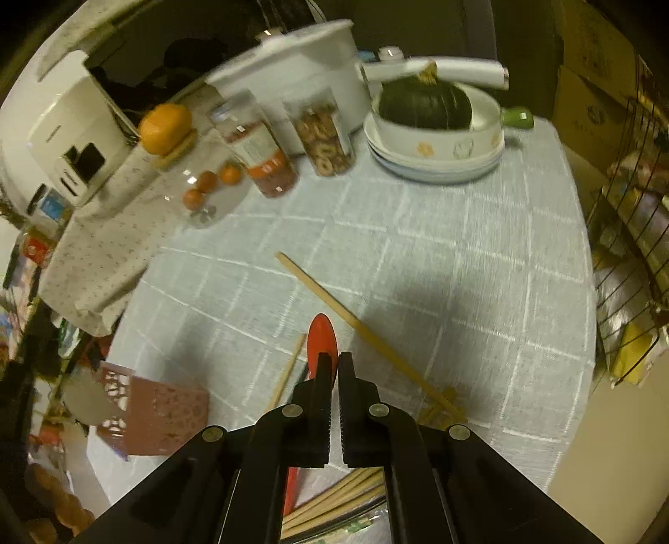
What's the camera's distance to the spot at pixel [202, 189]? Give it in cm. No need to be exact. -> 35 centimeters
Need depth of the spot at pixel [151, 206] from the camera. Give it in cm. No need to be exact. -> 48 centimeters
Quick one: depth of the spot at pixel [215, 256]? Give it in cm. No need to be exact. -> 31 centimeters
nearer the camera? the spot at pixel [264, 250] or the spot at pixel [440, 292] -> The spot at pixel [440, 292]
What's the range from the camera to the spot at pixel [280, 133]? Give it in cm. No need to be exact. -> 29 centimeters
what depth is the spot at pixel [255, 174] at
Give it in cm. No need to be exact. -> 29 centimeters
